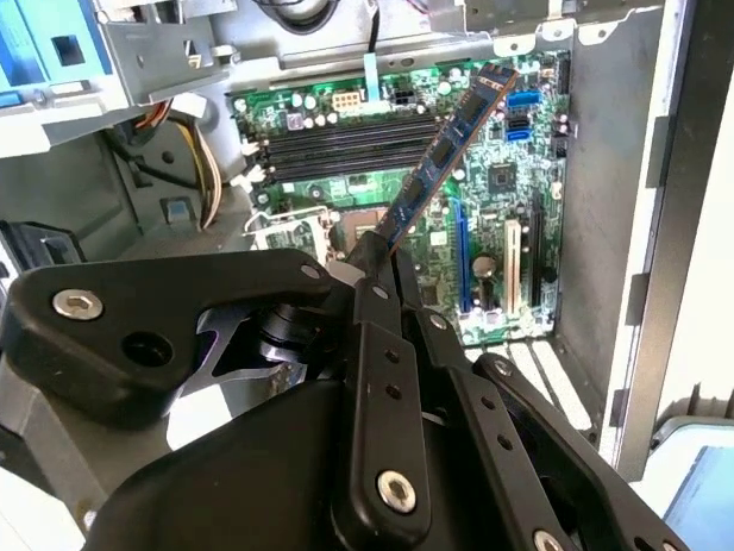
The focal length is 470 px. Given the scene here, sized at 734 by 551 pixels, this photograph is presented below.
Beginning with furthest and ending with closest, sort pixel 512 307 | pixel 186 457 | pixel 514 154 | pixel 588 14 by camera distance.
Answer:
pixel 512 307
pixel 514 154
pixel 588 14
pixel 186 457

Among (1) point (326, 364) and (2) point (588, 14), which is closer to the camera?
(1) point (326, 364)

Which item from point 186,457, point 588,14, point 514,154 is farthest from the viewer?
point 514,154

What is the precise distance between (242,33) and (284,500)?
13.81 inches

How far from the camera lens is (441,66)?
0.332 m

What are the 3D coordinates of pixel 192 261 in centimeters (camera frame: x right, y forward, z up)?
(-3.4, 9.1, 0.3)

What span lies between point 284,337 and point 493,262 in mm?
318

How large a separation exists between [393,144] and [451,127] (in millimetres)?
215

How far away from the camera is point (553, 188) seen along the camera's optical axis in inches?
14.46

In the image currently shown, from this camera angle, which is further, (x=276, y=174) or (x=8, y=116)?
(x=276, y=174)

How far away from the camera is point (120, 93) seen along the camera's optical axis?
0.208m

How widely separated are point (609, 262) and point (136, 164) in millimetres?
360

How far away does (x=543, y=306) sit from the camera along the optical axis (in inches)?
16.60

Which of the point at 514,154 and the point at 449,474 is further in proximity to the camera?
the point at 514,154

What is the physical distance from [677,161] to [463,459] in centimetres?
19.3

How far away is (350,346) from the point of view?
0.305 feet

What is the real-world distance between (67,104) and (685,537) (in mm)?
717

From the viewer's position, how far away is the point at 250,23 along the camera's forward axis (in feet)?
1.093

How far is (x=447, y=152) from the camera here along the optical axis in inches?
5.62

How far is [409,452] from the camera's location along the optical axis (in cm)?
7.1

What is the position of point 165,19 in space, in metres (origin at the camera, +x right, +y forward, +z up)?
(-0.114, 0.264, 0.145)

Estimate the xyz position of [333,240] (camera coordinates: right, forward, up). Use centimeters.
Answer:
(-2.8, 39.4, 2.9)

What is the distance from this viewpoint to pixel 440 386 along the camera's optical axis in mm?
98
